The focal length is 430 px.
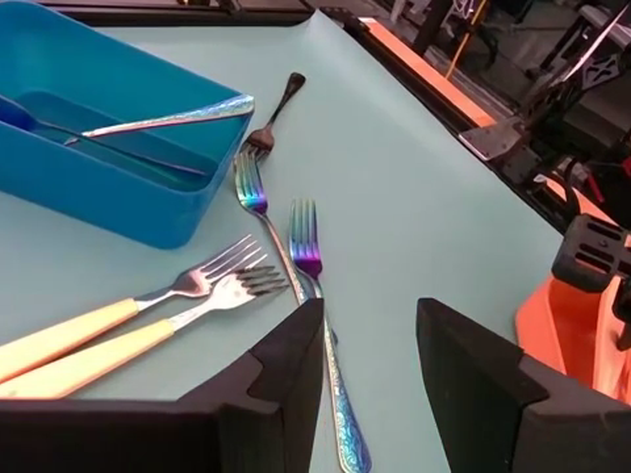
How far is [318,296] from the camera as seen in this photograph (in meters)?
0.318

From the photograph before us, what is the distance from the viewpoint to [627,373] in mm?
325

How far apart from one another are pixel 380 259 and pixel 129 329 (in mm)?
206

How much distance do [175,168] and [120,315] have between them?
14.0 centimetres

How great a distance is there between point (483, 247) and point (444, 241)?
47 mm

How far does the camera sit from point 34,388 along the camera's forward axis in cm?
20.7

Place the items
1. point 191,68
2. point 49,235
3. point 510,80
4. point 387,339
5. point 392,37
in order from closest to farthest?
1. point 49,235
2. point 387,339
3. point 191,68
4. point 392,37
5. point 510,80

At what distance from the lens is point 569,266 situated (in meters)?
0.273

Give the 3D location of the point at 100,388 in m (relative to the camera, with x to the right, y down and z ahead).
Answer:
(-0.115, 0.081, 0.229)

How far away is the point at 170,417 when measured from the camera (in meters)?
0.035

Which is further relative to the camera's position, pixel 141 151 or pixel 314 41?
pixel 314 41

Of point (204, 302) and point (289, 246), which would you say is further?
point (289, 246)

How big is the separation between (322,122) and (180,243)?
0.242m

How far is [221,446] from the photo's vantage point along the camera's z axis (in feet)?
0.119

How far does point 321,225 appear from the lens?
372 mm

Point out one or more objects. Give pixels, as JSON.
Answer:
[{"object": "iridescent fork", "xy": [325, 334]}]

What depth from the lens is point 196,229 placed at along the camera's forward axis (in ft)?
0.990

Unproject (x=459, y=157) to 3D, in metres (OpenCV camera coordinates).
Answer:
(0.181, -0.100, 0.530)
